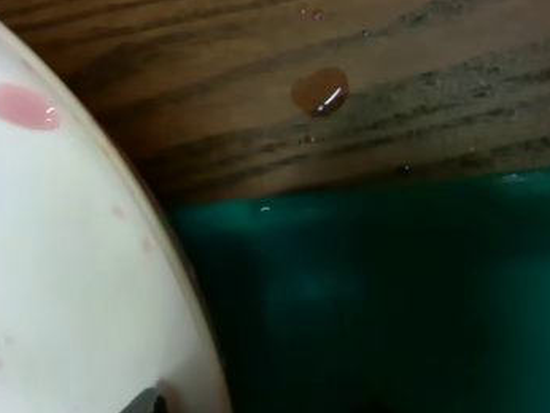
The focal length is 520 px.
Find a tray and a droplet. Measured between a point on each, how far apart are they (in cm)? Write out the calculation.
Tray: pixel (515, 310), depth: about 9.1 cm
Droplet: pixel (323, 91), depth: about 10.3 cm
Gap in the image plane: about 5.3 cm
Depth gap = 10.3 - 9.1 = 1.2 cm
Straight-line distance = sqrt(gap in the image plane^2 + depth gap^2) = sqrt(5.3^2 + 1.2^2) = 5.4 cm
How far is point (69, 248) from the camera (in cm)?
9.6
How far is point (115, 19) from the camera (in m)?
0.115
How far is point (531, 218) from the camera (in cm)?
8.2
